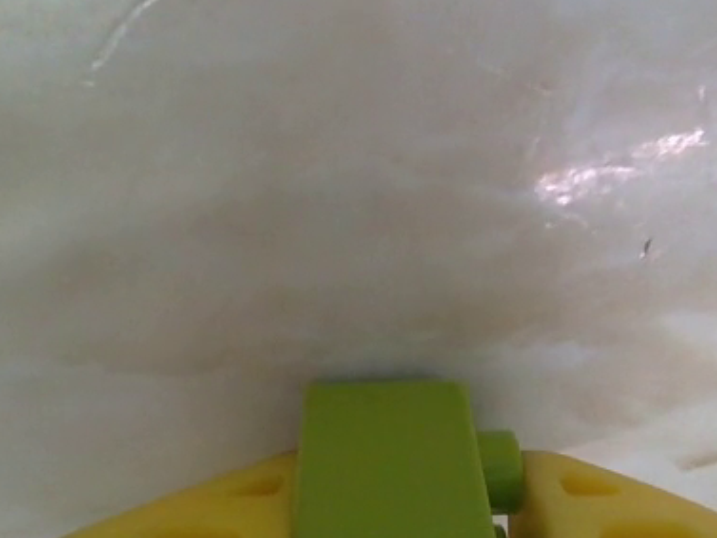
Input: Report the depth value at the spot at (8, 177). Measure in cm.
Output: Approximately 7.7 centimeters.
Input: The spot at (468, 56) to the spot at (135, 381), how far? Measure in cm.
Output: Approximately 5.3 centimeters.
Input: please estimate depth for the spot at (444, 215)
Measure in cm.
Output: Approximately 8.4 centimeters.
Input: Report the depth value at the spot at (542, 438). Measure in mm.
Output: Approximately 100 millimeters.
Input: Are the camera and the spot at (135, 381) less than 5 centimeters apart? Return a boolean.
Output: False
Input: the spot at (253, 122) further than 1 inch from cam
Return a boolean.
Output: True
